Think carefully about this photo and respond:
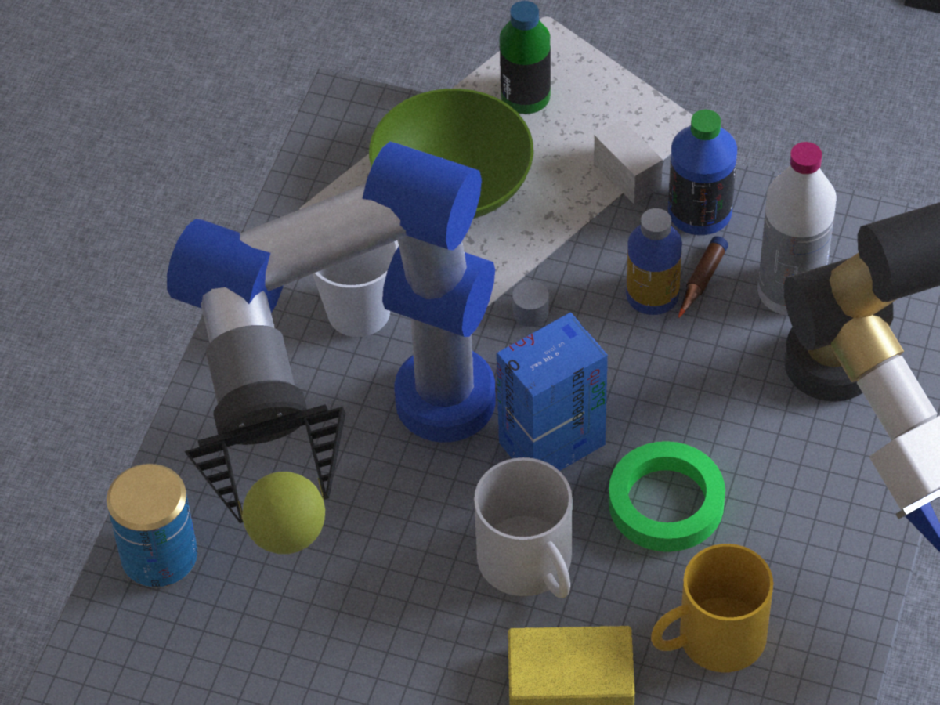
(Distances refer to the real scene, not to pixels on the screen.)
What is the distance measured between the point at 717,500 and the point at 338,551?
1.206 ft

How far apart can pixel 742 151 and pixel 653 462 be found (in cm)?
148.7

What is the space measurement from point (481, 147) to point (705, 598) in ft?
1.957

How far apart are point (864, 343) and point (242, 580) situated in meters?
0.633

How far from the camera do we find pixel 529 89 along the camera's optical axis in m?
2.905

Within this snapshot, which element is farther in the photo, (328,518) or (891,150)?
(891,150)

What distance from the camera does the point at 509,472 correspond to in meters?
2.569

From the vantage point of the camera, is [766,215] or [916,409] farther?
[766,215]

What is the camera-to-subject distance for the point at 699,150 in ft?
9.017

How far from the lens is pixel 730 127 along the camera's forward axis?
4091mm

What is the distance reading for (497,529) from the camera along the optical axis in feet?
8.611

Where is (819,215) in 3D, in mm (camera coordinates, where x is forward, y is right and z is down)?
(2650, 340, -134)

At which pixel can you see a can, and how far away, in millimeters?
(152, 525), 2514 millimeters

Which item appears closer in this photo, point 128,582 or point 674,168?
point 128,582

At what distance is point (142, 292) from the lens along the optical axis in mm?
3936

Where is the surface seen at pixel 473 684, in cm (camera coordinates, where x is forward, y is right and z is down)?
(253.1, 0.3, 30.8)

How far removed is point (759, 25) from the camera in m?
4.211

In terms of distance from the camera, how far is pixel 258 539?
231.8cm
